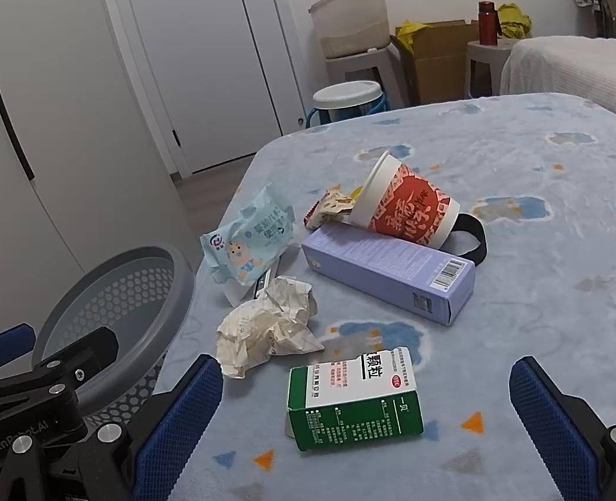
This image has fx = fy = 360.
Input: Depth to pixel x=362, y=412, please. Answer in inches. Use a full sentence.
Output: In camera coordinates, pixel x=362, y=412 has a depth of 7.5in.
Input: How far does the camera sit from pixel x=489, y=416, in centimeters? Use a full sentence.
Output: Along the camera's viewing axis, pixel x=489, y=416 is 18.2cm out.
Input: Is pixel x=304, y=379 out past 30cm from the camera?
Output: No
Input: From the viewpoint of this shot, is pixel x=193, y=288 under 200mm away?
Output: No
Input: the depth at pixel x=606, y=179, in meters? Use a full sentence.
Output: The depth of pixel x=606, y=179 is 0.317m.
